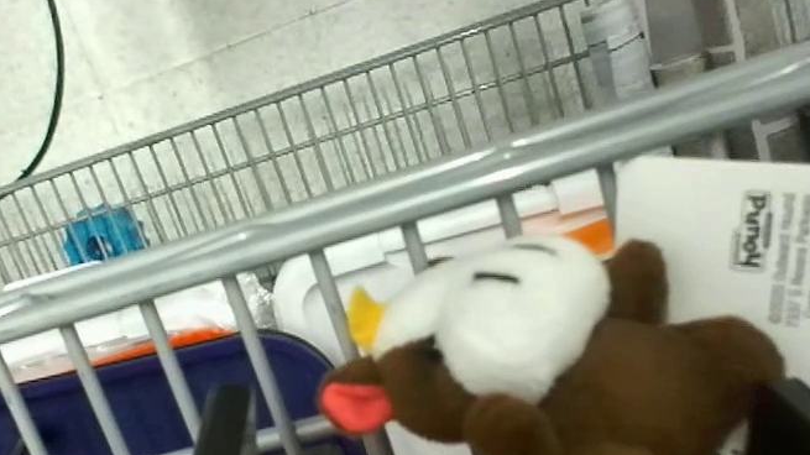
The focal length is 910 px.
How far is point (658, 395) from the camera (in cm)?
15.5
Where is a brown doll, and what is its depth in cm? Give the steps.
Location: (528, 361)
Opposite edges: (406, 288), (715, 454)
Apparent span = √((715 - 406)² + (454 - 288)²) = 351 px
True span ≈ 6.4 cm
Depth = focal length · true span / apparent span = 910 · 6.4 / 351 = 16.6 cm
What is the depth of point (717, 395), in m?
0.16
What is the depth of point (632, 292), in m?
0.17
